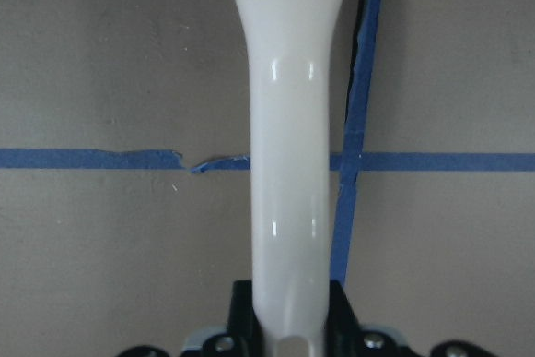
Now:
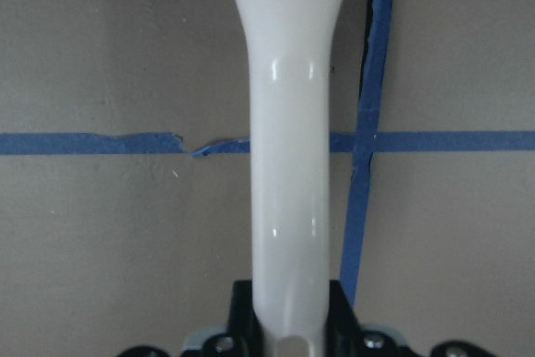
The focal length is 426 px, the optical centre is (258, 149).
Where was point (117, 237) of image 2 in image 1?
[119, 246]
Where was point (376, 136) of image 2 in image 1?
[361, 155]
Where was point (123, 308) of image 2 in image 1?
[123, 313]
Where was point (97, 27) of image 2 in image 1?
[106, 53]
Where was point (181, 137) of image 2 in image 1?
[181, 154]
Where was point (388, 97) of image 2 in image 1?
[372, 120]
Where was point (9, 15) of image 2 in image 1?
[26, 41]
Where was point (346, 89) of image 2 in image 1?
[334, 113]
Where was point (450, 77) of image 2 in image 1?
[430, 104]
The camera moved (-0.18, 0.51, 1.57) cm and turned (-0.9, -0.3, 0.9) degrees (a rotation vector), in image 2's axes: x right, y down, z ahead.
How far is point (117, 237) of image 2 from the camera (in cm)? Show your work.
Same point in image 1: (119, 246)
Lens distortion: small
With the camera's turn undone = (119, 246) rotated by (0.9, 0.3, -0.9) degrees = (123, 241)
Parallax in x = 123 - 117 = 6 px, too small to triangulate
Depth by eye: about 20.6 cm
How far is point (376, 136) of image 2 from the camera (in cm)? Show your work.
Same point in image 1: (361, 155)
Lens distortion: small
With the camera's turn undone = (361, 155) rotated by (0.9, 0.3, -0.9) degrees = (363, 147)
Parallax in x = 363 - 376 = -13 px
Pixels from centre = 363 - 258 = 105 px
Depth = (focal length * move right - pixels from centre * move ahead) / parallax = (426 * (-0.18) - 105 * 1.57) / (-13) = (-76.68 - 164.85) / (-13) = -241.53 / (-13) = 18.6 cm
